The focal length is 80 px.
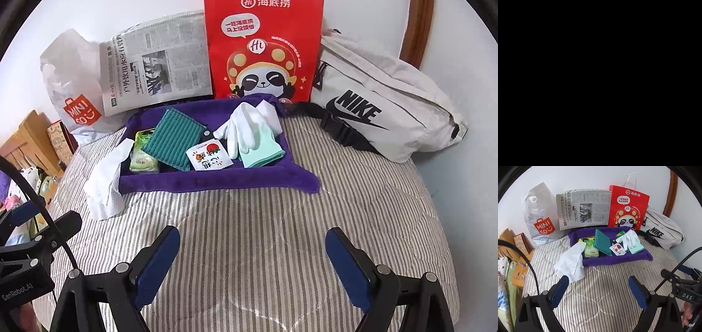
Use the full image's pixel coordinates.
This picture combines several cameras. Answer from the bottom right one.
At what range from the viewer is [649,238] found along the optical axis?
1.348ft

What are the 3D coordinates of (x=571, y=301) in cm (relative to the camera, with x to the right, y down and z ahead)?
(-8.7, 14.9, 20.8)

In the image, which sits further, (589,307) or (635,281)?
(589,307)

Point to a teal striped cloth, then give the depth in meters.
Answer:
[602,242], 0.321 meters

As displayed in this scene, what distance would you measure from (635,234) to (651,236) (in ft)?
0.622

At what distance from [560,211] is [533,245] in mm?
502

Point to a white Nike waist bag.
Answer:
(662, 229)

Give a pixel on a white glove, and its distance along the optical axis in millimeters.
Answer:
(629, 239), 326 millimeters

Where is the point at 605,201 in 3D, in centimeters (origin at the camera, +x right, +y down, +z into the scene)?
(3.4, -26.2, 32.5)

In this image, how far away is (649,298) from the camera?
61 millimetres

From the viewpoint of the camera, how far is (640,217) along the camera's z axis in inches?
15.39

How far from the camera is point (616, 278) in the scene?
27.1 cm

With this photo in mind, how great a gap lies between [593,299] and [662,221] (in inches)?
22.41

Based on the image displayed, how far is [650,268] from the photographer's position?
0.986 ft

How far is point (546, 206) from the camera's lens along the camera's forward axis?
21.4 centimetres

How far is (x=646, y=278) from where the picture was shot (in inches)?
10.53

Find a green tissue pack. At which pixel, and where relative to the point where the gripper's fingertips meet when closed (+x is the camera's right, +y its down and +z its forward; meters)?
(590, 251), offset (-0.029, -0.045, 0.156)

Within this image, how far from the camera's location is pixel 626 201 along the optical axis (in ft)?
1.066

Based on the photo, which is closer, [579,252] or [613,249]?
[579,252]

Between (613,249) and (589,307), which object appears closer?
(589,307)

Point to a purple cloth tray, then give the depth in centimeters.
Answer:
[616,259], 29.1 centimeters

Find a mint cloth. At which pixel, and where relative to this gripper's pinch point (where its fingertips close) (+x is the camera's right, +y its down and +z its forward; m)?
(636, 247), offset (0.174, -0.066, 0.202)

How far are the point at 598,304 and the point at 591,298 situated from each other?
0.031 meters
